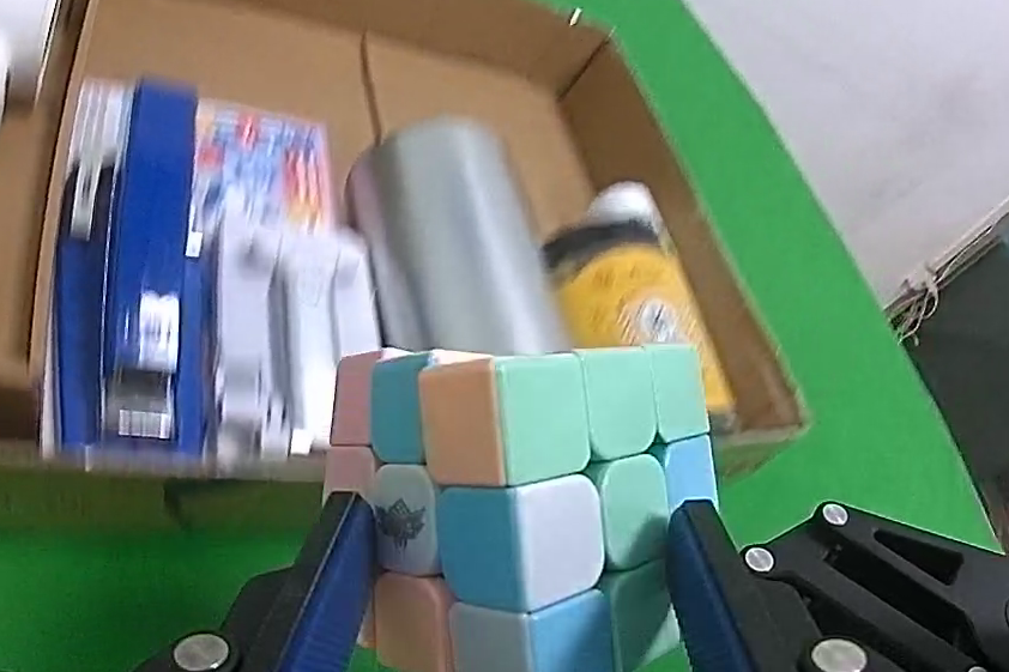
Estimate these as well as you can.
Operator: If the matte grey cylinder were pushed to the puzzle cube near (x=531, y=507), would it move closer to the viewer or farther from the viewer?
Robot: closer
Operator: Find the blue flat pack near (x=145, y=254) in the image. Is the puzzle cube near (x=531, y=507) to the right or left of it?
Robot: right
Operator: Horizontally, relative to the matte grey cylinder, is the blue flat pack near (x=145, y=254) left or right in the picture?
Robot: left
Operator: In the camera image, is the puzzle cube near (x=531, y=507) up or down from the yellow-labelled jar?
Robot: down
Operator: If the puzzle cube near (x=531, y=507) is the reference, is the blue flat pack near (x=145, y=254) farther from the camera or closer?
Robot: farther
